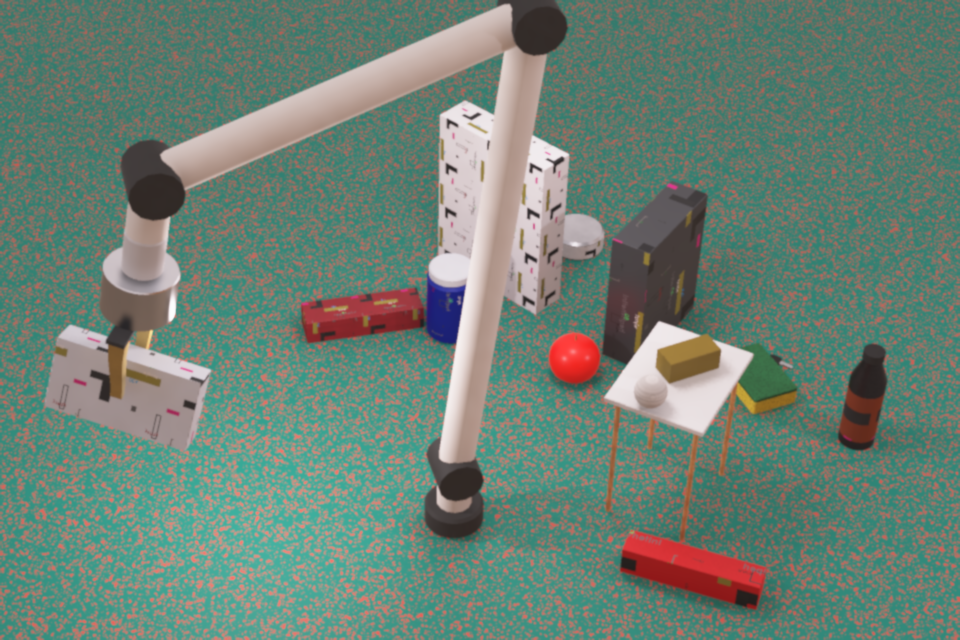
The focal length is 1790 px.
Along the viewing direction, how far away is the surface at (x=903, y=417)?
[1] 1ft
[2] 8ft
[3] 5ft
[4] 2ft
[2] 8ft
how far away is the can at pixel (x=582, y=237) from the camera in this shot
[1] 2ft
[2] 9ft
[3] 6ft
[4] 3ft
[2] 9ft
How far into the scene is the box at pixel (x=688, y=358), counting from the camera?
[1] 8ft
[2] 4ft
[1] 8ft
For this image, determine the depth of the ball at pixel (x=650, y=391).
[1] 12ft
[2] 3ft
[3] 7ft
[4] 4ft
[3] 7ft
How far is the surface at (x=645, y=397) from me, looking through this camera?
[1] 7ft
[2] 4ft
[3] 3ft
[1] 7ft
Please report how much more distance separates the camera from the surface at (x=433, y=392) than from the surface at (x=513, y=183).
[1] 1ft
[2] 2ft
[2] 2ft
